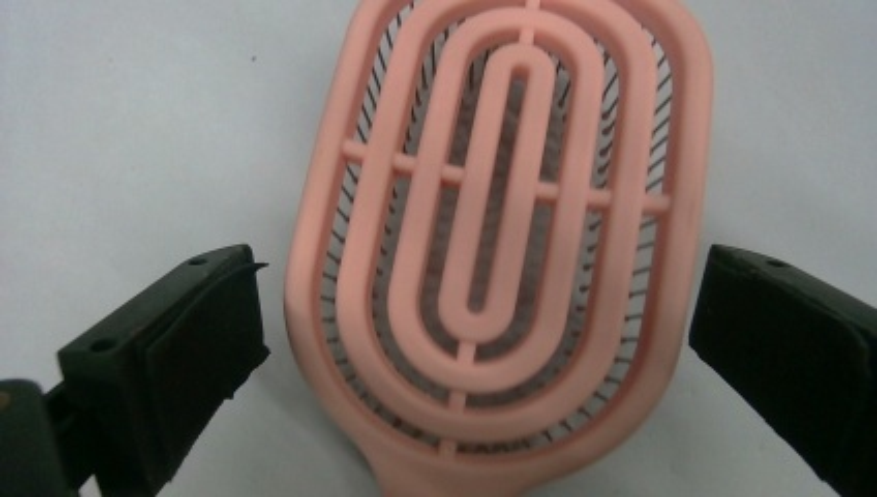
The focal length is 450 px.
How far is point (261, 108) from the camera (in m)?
0.123
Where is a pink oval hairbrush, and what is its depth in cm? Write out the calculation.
Position in the image: (503, 379)
Opposite edges: (292, 248), (696, 248)
Span in the image = 696 - 292 = 404 px
Real span ≈ 7.5 cm
Depth = focal length × real span / span in the image = 450 × 7.5 / 404 = 8.4 cm
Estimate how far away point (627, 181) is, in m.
0.085
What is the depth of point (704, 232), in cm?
12.3
